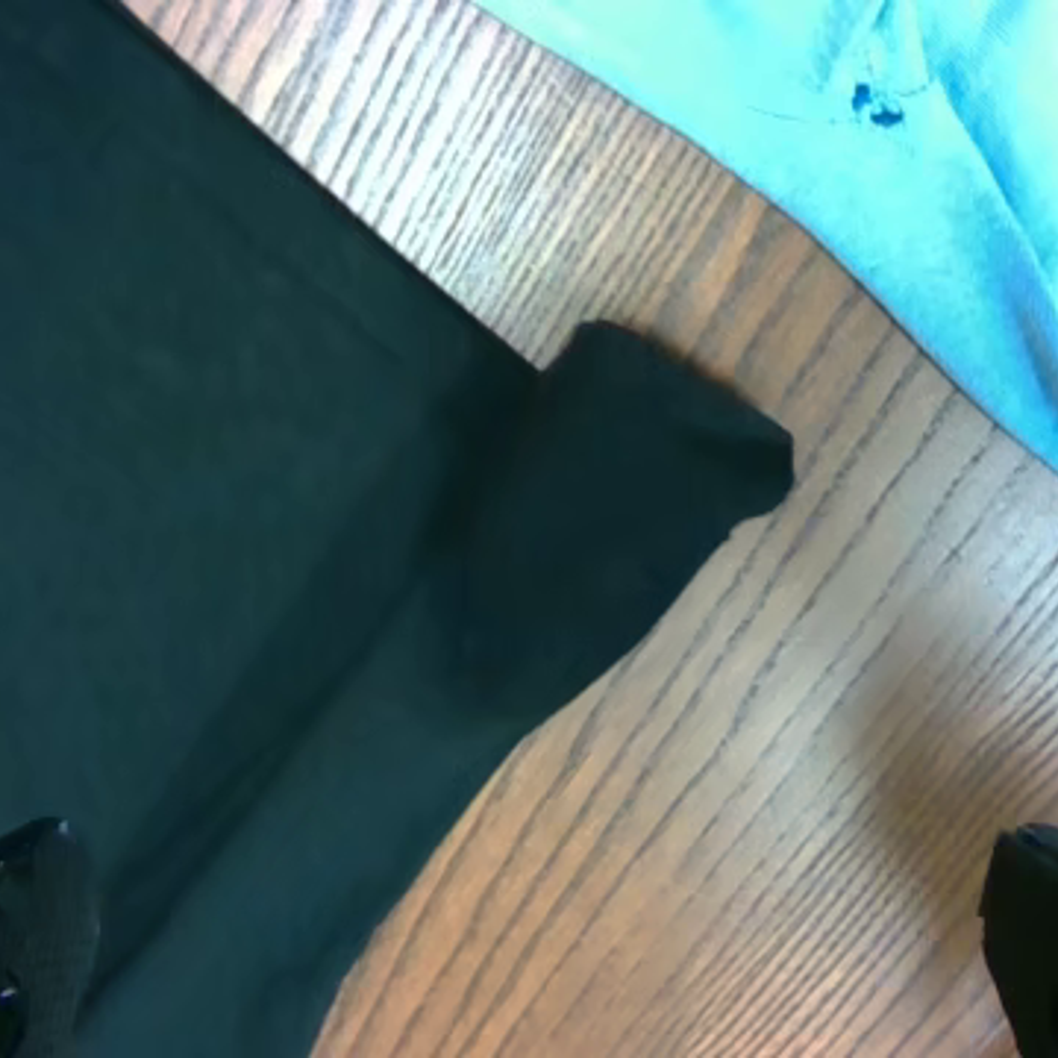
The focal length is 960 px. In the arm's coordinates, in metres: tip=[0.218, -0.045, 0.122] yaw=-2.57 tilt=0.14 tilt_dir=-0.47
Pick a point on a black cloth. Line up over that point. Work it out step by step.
Black cloth: at (124, 539)
Going straight down, the gripper lands at: (582, 507)
Error right in the picture ≈ -0.112 m
Error up in the picture ≈ -0.012 m
Picture right, in the arm's axes = (cos(yaw), sin(yaw)) = (cos(-2.57), sin(-2.57)) = (-0.841, -0.541)
Picture up, in the arm's axes = (-sin(yaw), cos(yaw)) = (0.541, -0.841)
Move = error right × picture right + error up × picture up = -0.112 × (-0.841, -0.541) + (-0.012) × (0.541, -0.841) = (0.088, 0.071) m
Target = tip + move = (0.218, -0.045) + (0.088, 0.071) = (0.306, 0.026) m
Distance to move = √(0.088² + 0.071²) = 0.113 m
Lined up already (within 0.02 m)? 0.113 ≥ 0.02, so no
